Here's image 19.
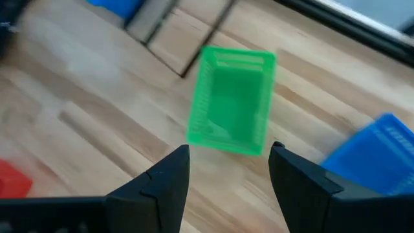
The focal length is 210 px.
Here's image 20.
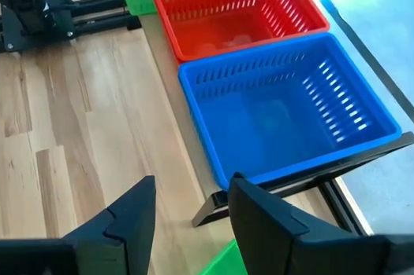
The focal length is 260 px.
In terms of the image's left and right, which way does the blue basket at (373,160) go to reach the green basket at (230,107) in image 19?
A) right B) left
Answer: B
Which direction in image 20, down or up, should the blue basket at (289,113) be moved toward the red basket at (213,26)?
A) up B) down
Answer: A
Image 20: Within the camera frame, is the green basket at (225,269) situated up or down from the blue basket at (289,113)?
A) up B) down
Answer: B
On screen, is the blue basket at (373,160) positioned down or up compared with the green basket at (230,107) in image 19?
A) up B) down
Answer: B
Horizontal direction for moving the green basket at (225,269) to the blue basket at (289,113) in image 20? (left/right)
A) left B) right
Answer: B
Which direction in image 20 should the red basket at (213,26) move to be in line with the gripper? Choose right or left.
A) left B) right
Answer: A
